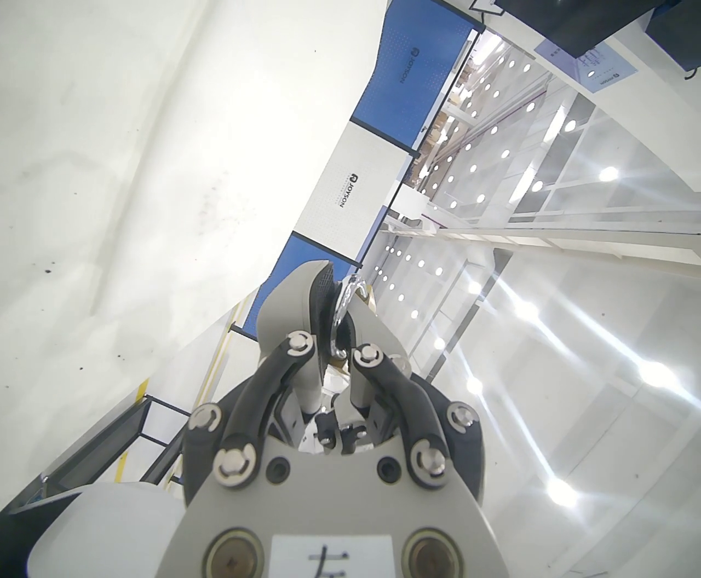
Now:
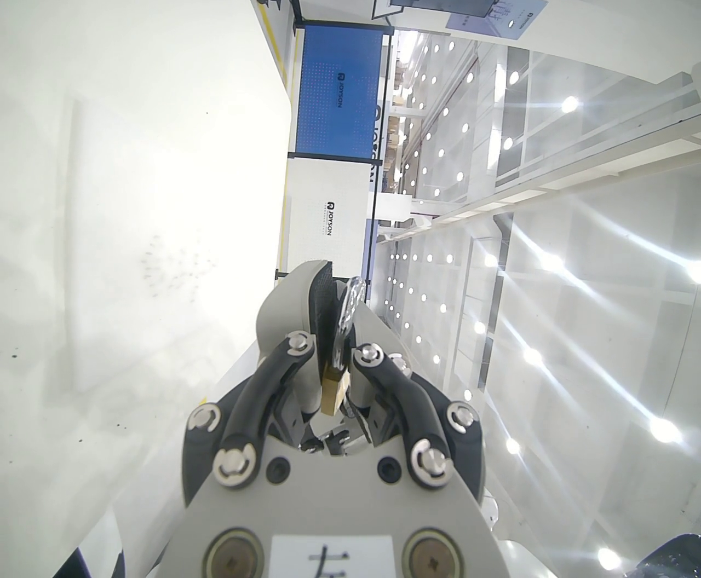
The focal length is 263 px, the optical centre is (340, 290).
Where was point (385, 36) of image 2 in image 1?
[474, 31]
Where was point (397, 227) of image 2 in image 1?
[403, 222]
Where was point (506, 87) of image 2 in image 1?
[559, 132]
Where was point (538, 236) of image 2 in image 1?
[525, 282]
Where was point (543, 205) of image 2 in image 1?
[542, 257]
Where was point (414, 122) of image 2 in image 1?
[461, 127]
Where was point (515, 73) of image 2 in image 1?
[572, 122]
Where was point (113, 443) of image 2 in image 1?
[109, 374]
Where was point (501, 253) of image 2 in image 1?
[486, 285]
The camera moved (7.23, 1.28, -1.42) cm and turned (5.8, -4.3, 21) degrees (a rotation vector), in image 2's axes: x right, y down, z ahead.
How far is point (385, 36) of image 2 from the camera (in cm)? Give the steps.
In image 1: (474, 31)
Lens distortion: too large to triangulate
Depth by eye: about 287.3 cm
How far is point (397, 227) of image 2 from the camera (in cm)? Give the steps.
In image 1: (403, 222)
Lens distortion: small
With the camera's turn undone = (403, 222) rotated by (-5.8, 4.3, -21) degrees = (398, 227)
Shift in x = 398 - 397 = 1 px, too small to triangulate
Depth by eye: about 982.3 cm
